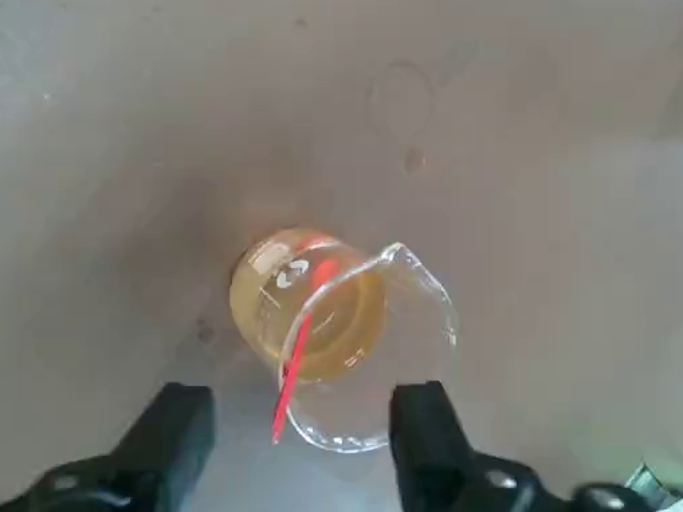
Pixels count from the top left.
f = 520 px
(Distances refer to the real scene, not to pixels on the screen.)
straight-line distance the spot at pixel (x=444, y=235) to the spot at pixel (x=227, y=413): 16.2 centimeters
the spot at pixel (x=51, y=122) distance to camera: 21.6 centimeters
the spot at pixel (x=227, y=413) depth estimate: 28.4 centimeters
